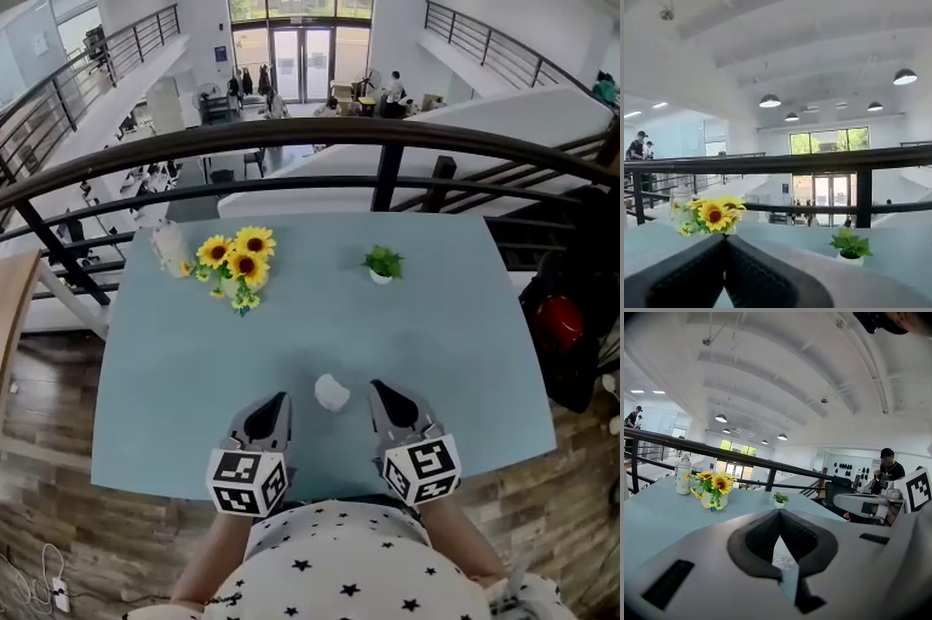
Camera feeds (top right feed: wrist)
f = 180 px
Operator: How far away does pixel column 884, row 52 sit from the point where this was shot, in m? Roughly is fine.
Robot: 4.49 m
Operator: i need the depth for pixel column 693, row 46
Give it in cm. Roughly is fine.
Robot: 368 cm
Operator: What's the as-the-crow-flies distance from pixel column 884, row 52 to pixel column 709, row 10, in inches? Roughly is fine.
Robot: 176 in
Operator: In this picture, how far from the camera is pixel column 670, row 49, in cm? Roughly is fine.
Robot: 301 cm
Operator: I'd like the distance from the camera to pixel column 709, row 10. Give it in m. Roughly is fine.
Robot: 2.84 m
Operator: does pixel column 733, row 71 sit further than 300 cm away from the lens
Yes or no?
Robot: Yes
